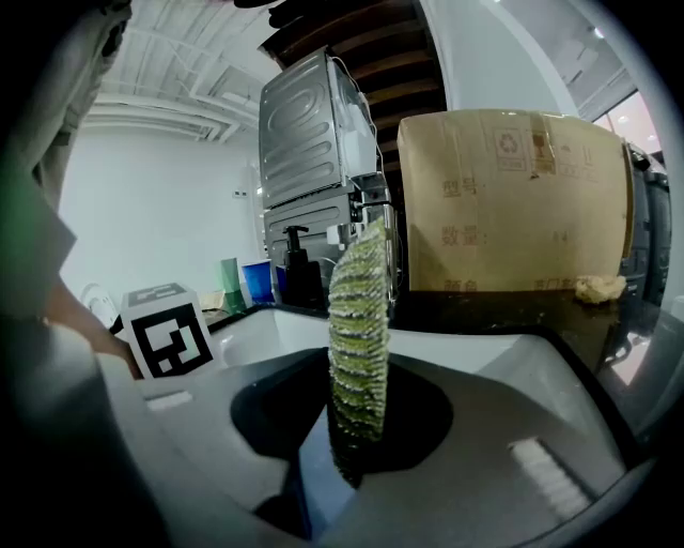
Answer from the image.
If I'm looking through this camera, how far away is the point at column 321, row 260, in inches? Digits only. 26.0
Tell me how far into the scene the point at column 200, row 277 sits, measured from the camera. Report lengths in inches. Digits only. 58.9
From the camera, how far is the point at column 276, row 334, in inches? Digits only. 11.6
How far does the camera sit from the point at column 492, row 318, in inches? Digits only. 6.0
What's the distance from my viewpoint to the point at column 495, row 255, in inches? Digits only. 7.9
I'm trying to tell which is farther from the camera, the point at column 222, row 353 or the point at column 200, row 204. point at column 200, row 204
how far is the point at column 321, row 260 from the point at column 492, row 318 in real life
Report lengths in inches. Digits only. 23.1
